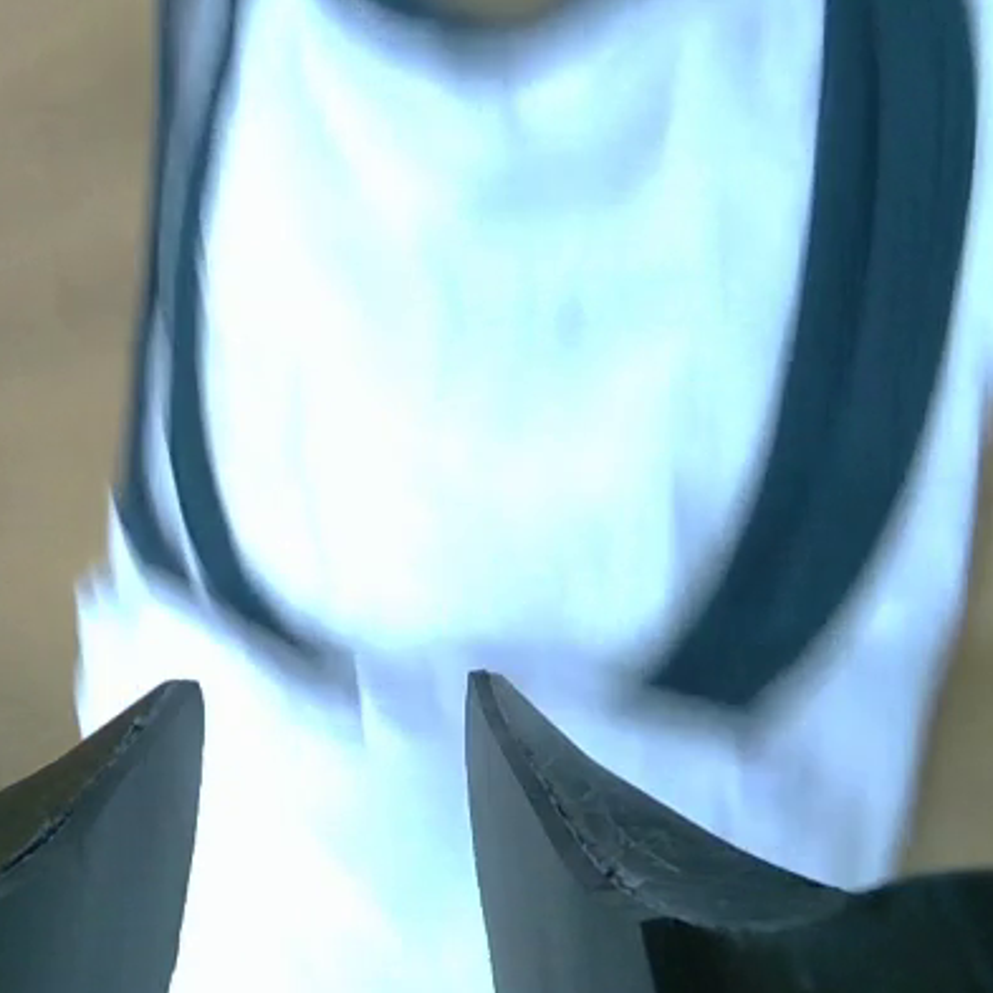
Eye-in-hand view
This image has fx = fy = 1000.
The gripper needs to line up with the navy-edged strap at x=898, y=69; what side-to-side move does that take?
right 111 millimeters
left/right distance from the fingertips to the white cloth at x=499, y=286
right 39 millimeters
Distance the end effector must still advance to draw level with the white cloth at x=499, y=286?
134 millimeters
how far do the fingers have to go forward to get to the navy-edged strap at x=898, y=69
119 millimeters
